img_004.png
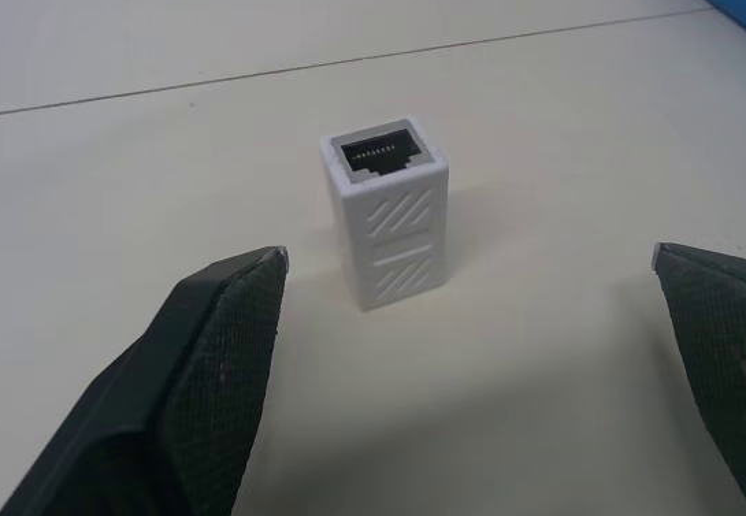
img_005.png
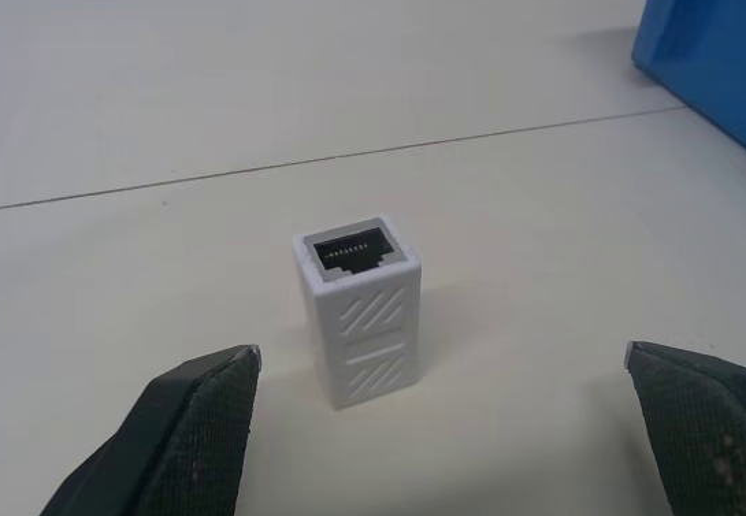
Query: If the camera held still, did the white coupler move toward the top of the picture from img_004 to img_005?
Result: no
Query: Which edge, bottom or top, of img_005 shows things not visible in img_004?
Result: top
